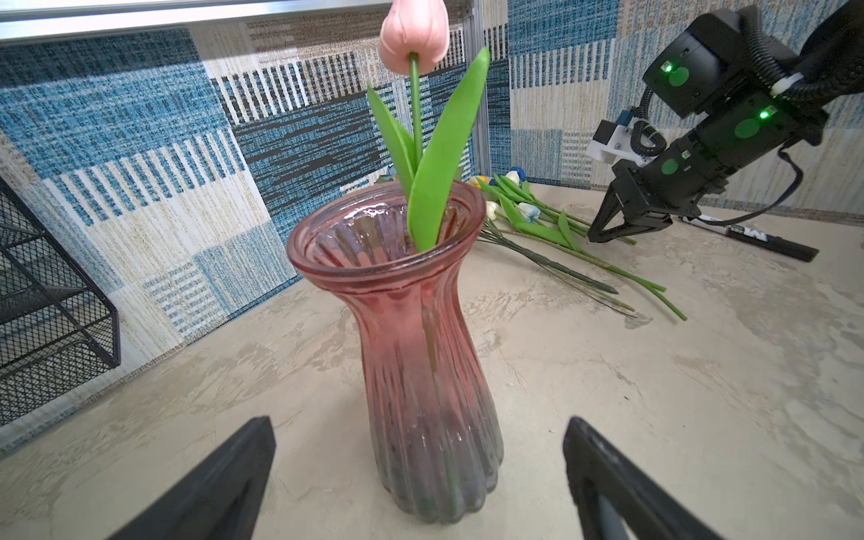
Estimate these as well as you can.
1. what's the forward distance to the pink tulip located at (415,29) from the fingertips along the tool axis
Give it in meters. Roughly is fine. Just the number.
0.12
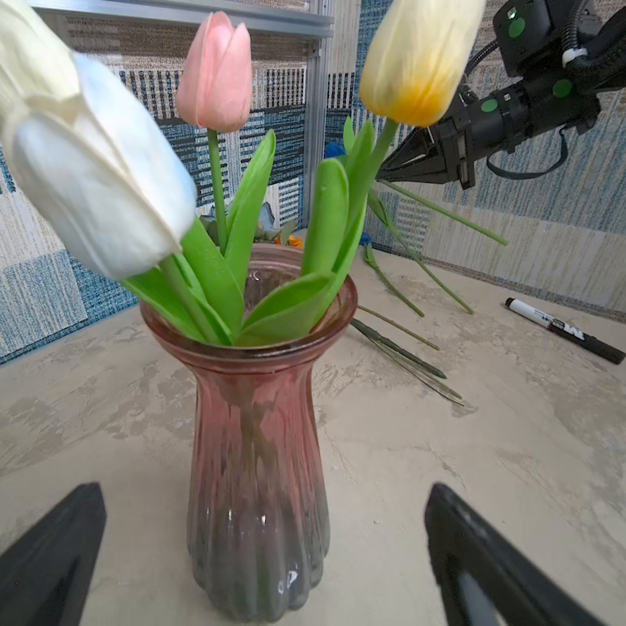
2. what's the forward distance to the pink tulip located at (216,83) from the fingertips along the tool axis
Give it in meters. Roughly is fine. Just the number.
0.12
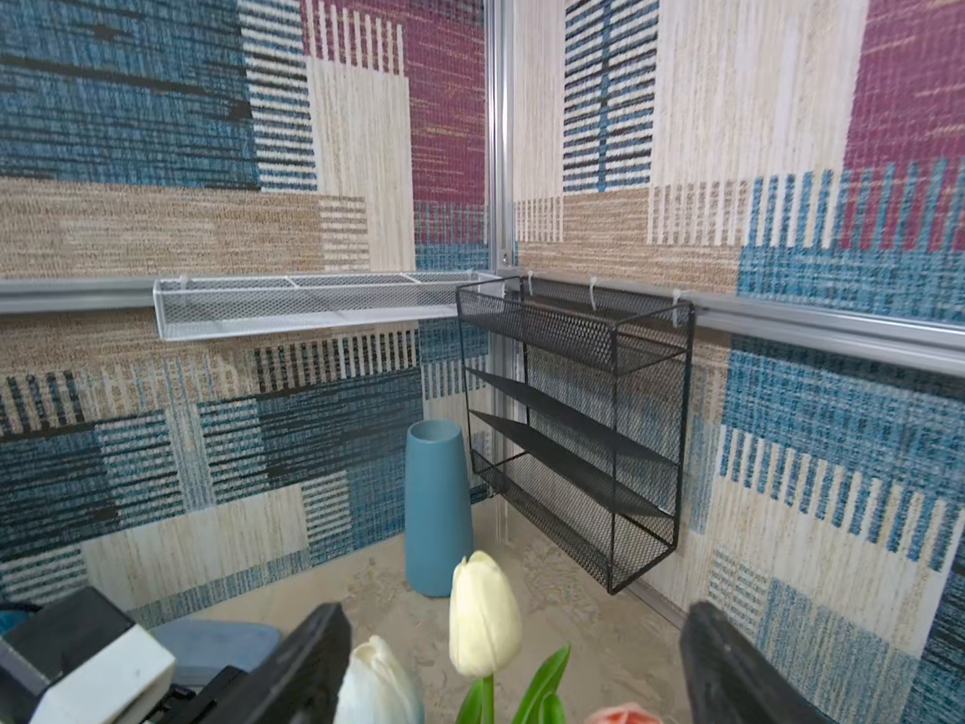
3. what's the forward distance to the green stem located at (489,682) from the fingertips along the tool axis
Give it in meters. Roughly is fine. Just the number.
0.06
